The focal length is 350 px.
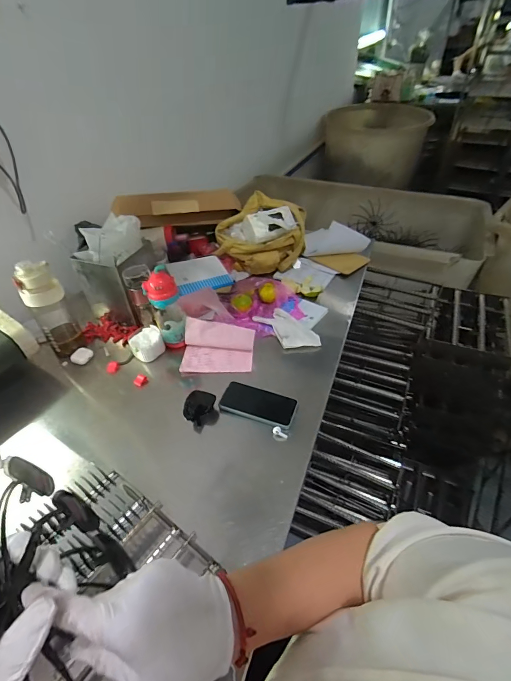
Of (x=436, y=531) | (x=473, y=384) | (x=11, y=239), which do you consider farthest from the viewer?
(x=473, y=384)

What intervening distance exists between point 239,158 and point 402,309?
143.0cm

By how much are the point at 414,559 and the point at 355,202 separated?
1.766m

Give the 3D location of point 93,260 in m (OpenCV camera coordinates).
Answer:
(-0.417, -0.206, 0.906)

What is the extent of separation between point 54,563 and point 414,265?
1529mm

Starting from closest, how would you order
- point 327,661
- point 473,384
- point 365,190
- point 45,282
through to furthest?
point 327,661
point 45,282
point 473,384
point 365,190

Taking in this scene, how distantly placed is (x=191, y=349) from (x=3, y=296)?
0.550m

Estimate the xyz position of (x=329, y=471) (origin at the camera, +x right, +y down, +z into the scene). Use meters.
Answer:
(0.250, 0.445, 1.200)

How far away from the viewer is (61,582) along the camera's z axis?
297 mm

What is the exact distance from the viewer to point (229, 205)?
1.126 metres

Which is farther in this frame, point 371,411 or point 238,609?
point 371,411

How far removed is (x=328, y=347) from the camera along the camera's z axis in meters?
1.281

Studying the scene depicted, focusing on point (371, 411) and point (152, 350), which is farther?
point (371, 411)

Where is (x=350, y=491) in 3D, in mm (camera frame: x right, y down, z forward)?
(313, 498, 1157)

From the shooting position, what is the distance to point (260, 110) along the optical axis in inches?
78.73

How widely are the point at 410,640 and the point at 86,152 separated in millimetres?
1338

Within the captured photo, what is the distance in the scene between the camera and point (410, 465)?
1.349 metres

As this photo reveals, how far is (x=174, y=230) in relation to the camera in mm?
1097

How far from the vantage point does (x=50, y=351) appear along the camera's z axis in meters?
0.911

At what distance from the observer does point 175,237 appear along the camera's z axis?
1105 millimetres

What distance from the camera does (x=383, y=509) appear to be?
110.0cm

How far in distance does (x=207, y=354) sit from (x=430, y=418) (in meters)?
0.926

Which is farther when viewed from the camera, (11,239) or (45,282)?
(11,239)
